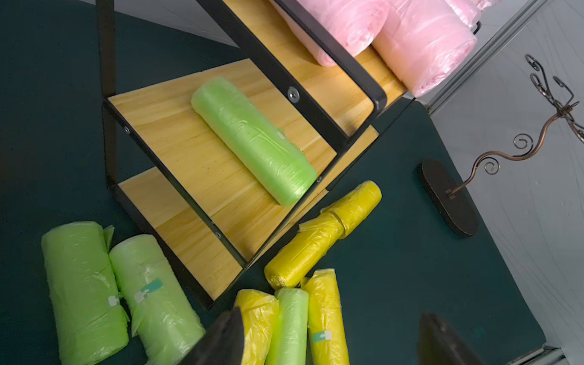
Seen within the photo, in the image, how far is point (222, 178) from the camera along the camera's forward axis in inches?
11.71

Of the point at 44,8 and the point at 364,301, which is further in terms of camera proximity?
the point at 44,8

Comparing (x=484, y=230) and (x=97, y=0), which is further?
(x=484, y=230)

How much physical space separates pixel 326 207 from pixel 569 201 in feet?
1.949

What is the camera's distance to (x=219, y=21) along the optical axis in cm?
15.5

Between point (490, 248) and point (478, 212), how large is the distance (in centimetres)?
10.9

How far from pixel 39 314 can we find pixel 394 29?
0.424 metres

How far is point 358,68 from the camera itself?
122mm

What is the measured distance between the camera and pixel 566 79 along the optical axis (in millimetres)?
612

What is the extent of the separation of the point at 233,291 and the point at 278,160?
22.0 centimetres

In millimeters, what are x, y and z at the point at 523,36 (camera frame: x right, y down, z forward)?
(664, -393, 715)

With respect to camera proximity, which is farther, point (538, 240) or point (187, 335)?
point (538, 240)

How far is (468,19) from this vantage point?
0.644 feet

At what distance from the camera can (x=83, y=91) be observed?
483mm

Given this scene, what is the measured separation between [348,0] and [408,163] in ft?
2.180

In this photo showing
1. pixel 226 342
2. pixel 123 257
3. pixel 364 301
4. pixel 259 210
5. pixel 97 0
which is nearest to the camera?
pixel 226 342

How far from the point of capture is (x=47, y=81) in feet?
1.545

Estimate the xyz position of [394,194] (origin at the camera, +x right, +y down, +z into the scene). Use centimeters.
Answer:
(24.4, 2.6, 64.8)

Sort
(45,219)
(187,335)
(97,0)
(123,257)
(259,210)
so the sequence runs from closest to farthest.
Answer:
(97,0), (259,210), (187,335), (123,257), (45,219)

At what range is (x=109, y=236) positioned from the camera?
0.378 meters

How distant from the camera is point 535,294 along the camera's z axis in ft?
2.135

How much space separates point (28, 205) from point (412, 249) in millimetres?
603

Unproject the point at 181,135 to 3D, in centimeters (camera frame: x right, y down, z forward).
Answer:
(-10.7, -4.5, 30.3)
